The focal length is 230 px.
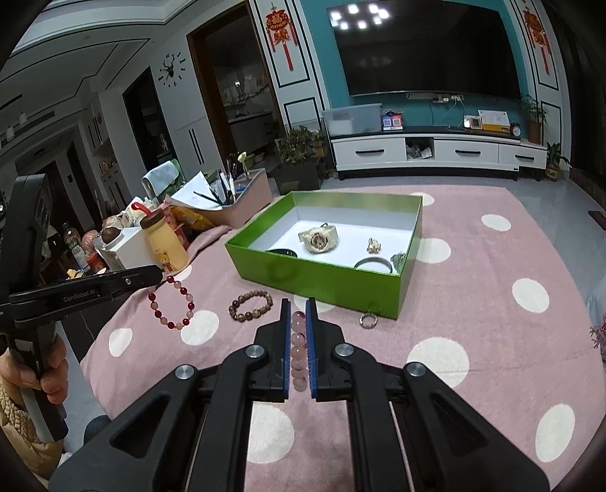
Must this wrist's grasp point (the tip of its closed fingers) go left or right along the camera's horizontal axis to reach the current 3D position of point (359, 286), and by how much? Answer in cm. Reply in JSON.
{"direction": "right", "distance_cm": 6.7}

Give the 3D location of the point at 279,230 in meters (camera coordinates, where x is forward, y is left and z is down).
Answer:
(0.478, 0.042, -0.031)

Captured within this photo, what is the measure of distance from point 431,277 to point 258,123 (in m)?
3.802

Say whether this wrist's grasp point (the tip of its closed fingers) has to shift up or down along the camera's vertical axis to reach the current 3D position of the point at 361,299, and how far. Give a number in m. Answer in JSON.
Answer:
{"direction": "down", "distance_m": 0.028}

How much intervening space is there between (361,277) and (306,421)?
0.164 m

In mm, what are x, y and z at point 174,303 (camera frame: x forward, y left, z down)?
(382, 235, 108)

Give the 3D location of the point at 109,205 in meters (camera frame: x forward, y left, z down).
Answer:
(3.291, 3.616, -0.768)

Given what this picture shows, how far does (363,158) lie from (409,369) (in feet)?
6.289

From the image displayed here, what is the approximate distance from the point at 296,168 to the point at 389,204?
155.7 cm

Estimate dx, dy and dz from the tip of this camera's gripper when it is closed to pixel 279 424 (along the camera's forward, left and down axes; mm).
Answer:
(54, 22, 142)

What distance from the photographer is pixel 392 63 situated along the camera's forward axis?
4.533 ft

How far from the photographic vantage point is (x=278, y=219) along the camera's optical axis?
47.2 centimetres

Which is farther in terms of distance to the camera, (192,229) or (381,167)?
(381,167)

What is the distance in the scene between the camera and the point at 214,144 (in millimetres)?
2497

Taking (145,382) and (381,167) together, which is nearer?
(145,382)

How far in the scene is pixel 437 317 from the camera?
240 mm

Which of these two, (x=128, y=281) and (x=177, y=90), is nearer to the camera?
(x=128, y=281)

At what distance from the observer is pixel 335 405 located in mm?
190

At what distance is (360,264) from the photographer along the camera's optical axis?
35.5 cm

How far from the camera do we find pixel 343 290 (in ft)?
0.907

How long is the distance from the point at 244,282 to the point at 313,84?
6.777ft

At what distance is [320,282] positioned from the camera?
0.290 m

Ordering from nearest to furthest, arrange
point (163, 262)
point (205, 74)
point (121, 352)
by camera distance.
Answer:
point (121, 352)
point (163, 262)
point (205, 74)

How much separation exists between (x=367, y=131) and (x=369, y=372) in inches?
74.60

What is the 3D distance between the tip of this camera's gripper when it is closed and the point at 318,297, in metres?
0.187

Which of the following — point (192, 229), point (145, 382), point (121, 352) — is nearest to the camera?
point (145, 382)

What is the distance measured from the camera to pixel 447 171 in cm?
156.1
